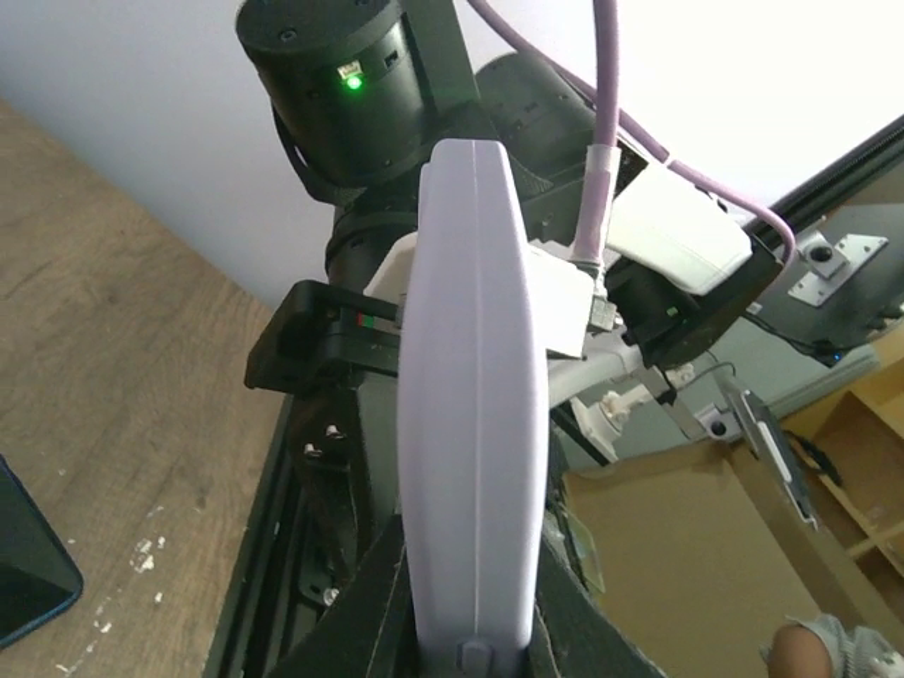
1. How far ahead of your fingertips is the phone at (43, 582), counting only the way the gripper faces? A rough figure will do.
16 centimeters or so.
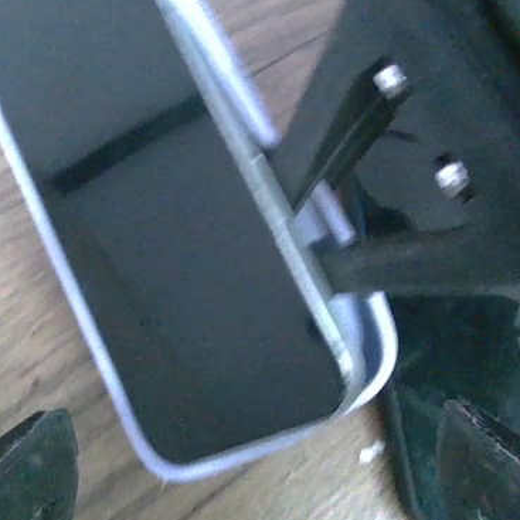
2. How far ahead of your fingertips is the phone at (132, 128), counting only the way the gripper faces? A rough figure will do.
7 centimeters or so.
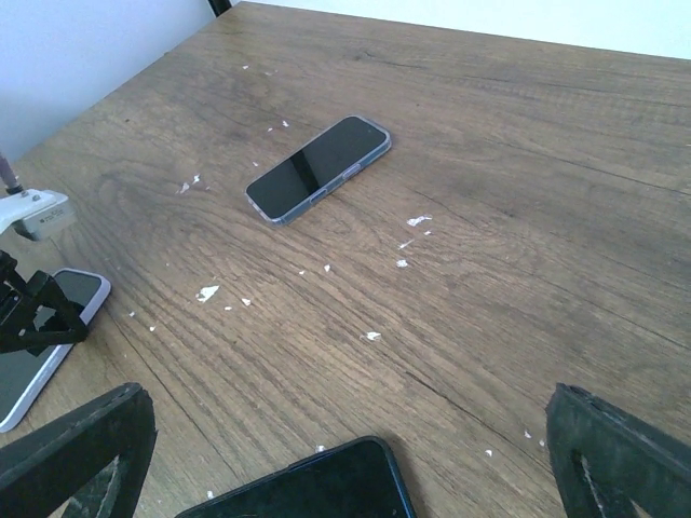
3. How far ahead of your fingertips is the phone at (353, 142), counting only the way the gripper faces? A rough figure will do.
37 centimeters or so.
